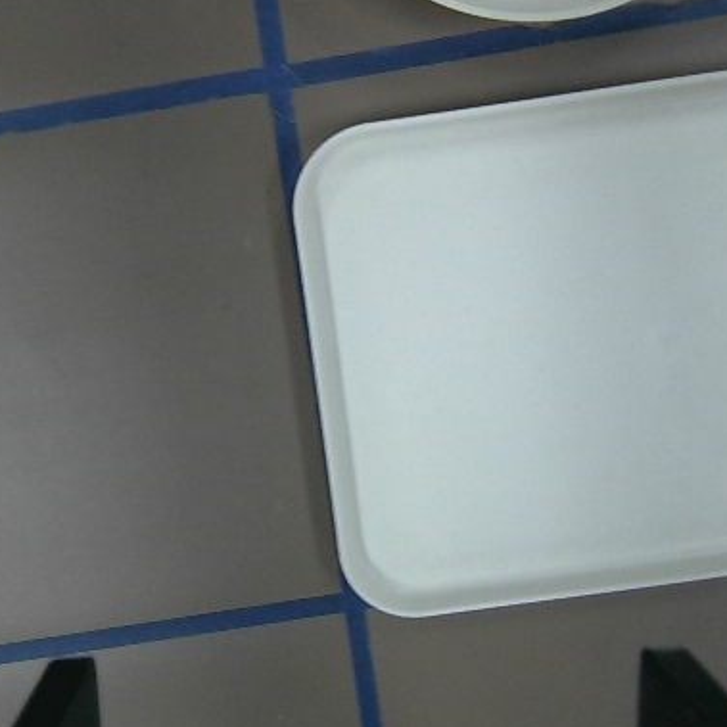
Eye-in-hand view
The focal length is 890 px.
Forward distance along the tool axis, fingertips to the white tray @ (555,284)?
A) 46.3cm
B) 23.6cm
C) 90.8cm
B
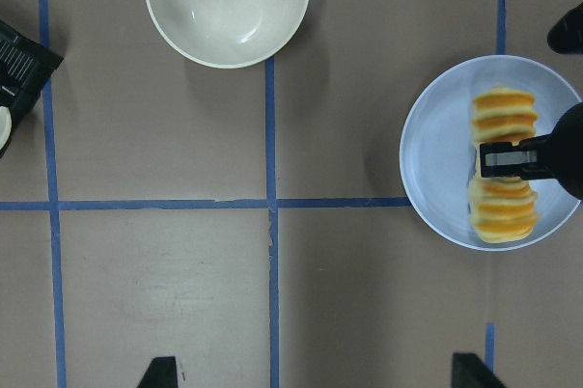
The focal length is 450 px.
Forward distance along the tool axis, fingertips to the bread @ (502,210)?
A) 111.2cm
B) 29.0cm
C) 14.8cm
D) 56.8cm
B
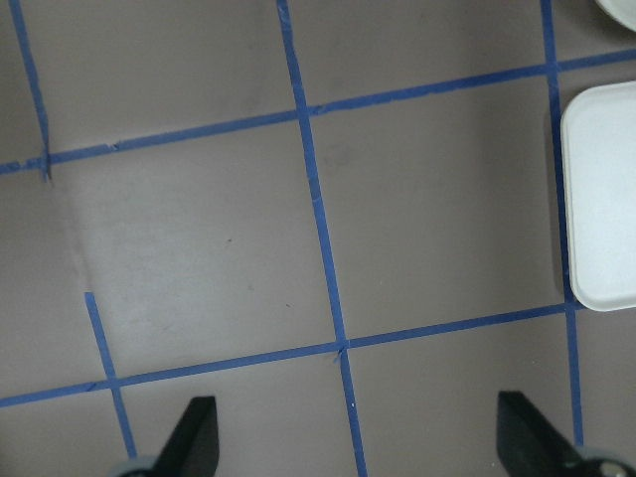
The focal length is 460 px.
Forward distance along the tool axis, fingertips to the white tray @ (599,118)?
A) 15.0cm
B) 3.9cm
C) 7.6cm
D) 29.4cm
D
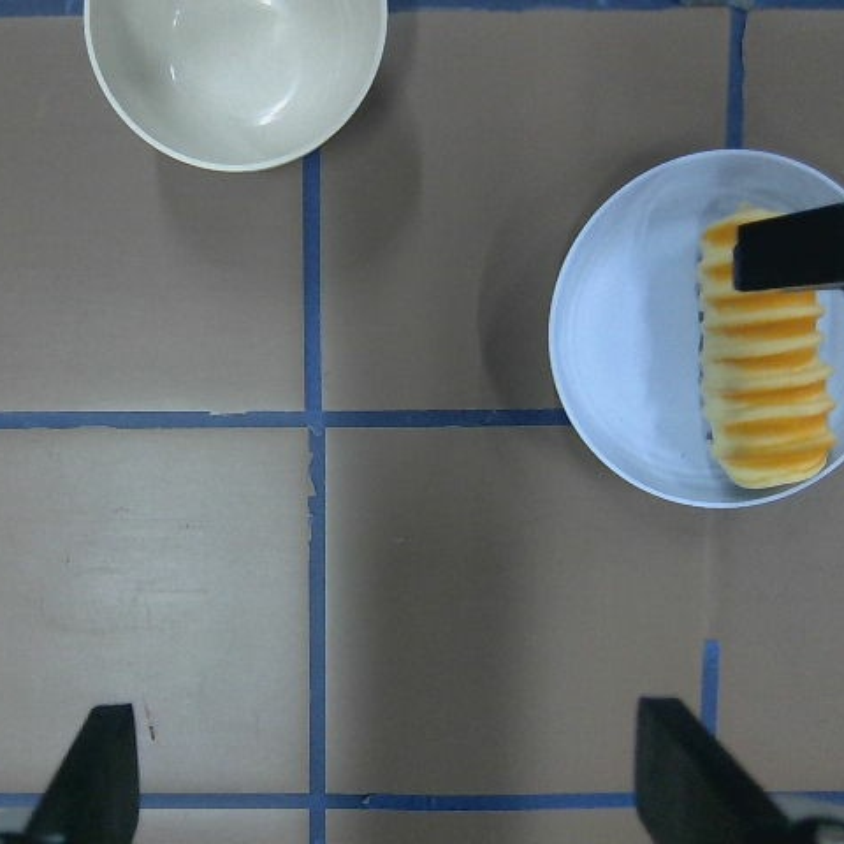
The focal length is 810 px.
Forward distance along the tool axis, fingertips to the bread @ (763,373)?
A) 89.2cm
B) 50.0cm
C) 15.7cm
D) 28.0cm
D
